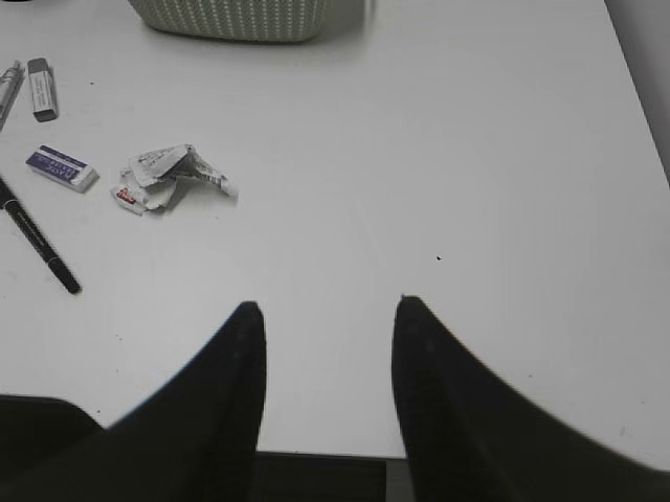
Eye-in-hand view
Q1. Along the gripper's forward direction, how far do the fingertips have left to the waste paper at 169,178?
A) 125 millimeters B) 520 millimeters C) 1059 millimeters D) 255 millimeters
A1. D)

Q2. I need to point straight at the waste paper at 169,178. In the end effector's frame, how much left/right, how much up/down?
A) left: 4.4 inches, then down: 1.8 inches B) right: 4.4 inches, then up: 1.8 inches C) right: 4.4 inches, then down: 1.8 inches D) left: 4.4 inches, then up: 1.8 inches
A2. A)

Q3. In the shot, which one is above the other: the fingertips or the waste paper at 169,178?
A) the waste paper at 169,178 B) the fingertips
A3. A)

